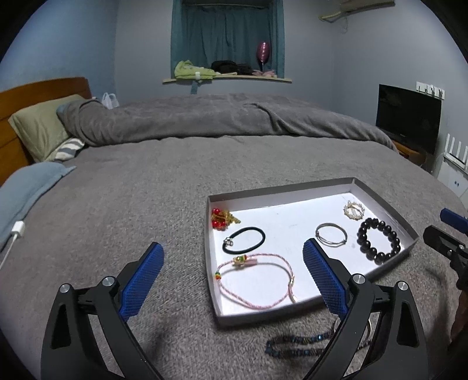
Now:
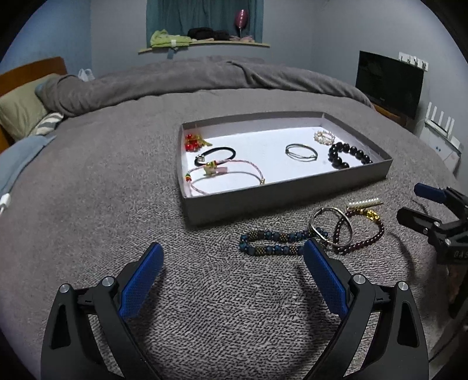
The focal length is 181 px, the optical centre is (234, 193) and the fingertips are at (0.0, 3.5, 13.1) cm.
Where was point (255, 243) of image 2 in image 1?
[280, 345]
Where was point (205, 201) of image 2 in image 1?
[237, 317]
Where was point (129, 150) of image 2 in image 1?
[151, 214]
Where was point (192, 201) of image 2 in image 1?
[225, 318]
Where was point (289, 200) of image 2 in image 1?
[315, 304]
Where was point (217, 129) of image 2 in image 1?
[245, 202]
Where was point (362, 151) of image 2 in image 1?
[390, 227]
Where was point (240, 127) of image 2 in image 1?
[269, 200]
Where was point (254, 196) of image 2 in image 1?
[284, 310]
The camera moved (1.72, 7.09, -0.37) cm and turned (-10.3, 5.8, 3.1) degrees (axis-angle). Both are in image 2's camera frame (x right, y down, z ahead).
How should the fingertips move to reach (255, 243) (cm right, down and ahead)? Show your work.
Match in image 1: (280, 345)
Lens distortion: too large to triangulate
Depth ~ 14.4 cm
Right of the camera ~ 1.8 cm
Down from the camera ~ 4.1 cm
Offset = (right, down, depth) - fingertips = (1.8, 4.1, 14.4) - (0.0, 3.5, 13.1) = (1.8, 0.6, 1.3) cm
Between the fingers? maybe
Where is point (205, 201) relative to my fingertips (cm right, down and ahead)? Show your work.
Match in image 1: (237, 317)
Lens distortion: too large to triangulate
Depth ~ 14.0 cm
Right of the camera = (x - centre x) * depth / focal length = (205 - 234) * 14.0 / 181 = -2.2 cm
Down from the camera = (y - centre y) * depth / focal length = (201 - 193) * 14.0 / 181 = 0.6 cm
Offset = (right, down, depth) - fingertips = (-2.2, 0.6, 14.0) - (0.0, 3.5, 13.1) = (-2.2, -2.9, 0.9) cm
Between the fingers? no
